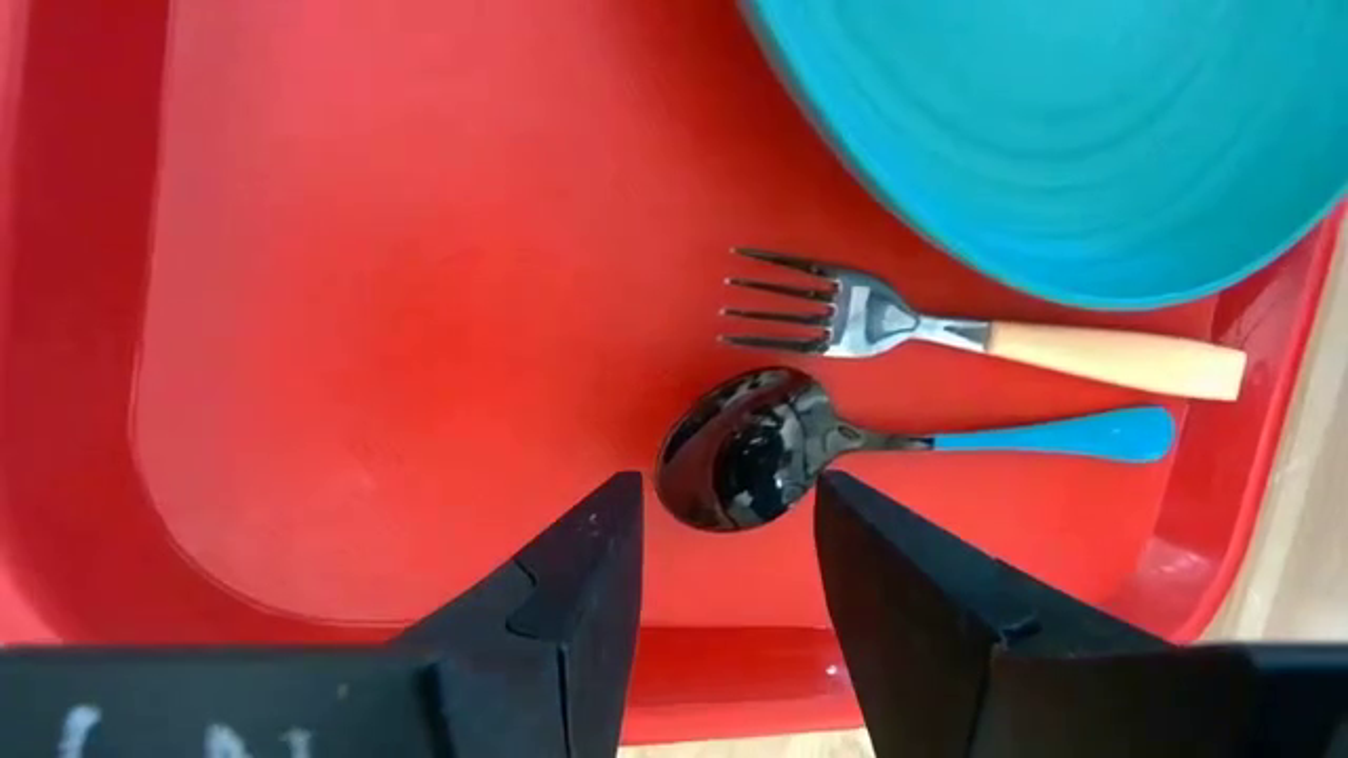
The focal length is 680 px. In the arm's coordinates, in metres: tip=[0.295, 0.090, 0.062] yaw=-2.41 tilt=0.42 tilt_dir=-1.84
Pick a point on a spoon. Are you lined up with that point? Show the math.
Spoon: pixel (763, 447)
Going straight down, the gripper lands at: (634, 435)
Error right in the picture ≈ 0.027 m
Error up in the picture ≈ -0.001 m
Picture right, in the arm's axes = (cos(yaw), sin(yaw)) = (cos(-2.41), sin(-2.41)) = (-0.744, -0.668)
Picture up, in the arm's axes = (-sin(yaw), cos(yaw)) = (0.668, -0.744)
Move = error right × picture right + error up × picture up = 0.027 × (-0.744, -0.668) + (-0.001) × (0.668, -0.744) = (-0.021, -0.017) m
New position = tip + move = (0.295, 0.090) + (-0.021, -0.017) = (0.274, 0.073) m
Length of the move = √((-0.021)² + (-0.017)²) = 0.027 m
Lined up (within 0.02 m)? 0.027 ≥ 0.02, so no
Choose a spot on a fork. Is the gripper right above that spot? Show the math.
Fork: pixel (969, 344)
Going straight down, the gripper lands at: (634, 435)
Error right in the picture ≈ 0.100 m
Error up in the picture ≈ 0.020 m
Picture right, in the arm's axes = (cos(yaw), sin(yaw)) = (cos(-2.41), sin(-2.41)) = (-0.744, -0.668)
Picture up, in the arm's axes = (-sin(yaw), cos(yaw)) = (0.668, -0.744)
Move = error right × picture right + error up × picture up = 0.100 × (-0.744, -0.668) + 0.020 × (0.668, -0.744) = (-0.061, -0.082) m
New position = tip + move = (0.295, 0.090) + (-0.061, -0.082) = (0.234, 0.008) m
Length of the move = √((-0.061)² + (-0.082)²) = 0.102 m
Lined up (within 0.02 m)? 0.102 ≥ 0.02, so no
